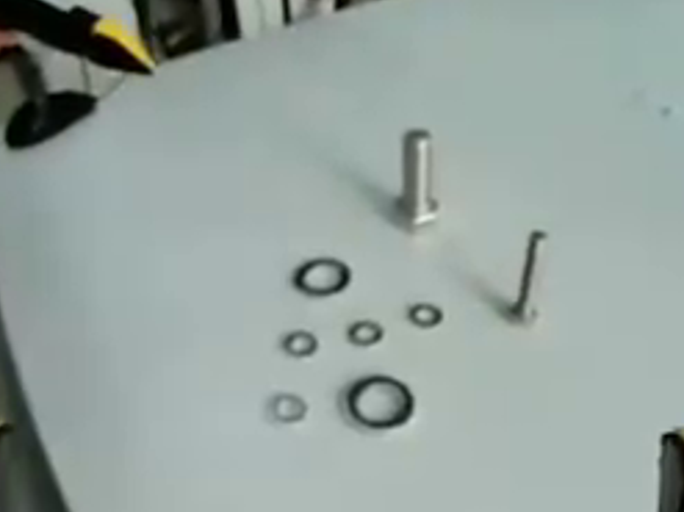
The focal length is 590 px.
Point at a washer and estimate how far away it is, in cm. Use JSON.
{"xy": [378, 402], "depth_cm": 28.5}
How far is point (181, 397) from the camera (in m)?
0.30
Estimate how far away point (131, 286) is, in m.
0.38
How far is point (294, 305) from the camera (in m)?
0.35
